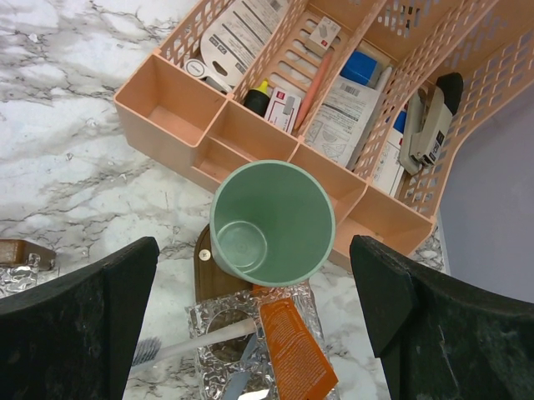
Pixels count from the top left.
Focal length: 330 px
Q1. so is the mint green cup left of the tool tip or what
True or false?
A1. False.

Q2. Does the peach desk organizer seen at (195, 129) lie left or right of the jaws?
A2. Left.

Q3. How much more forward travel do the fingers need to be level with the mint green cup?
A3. About 10.5 centimetres.

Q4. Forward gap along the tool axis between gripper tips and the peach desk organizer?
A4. About 22.9 centimetres.

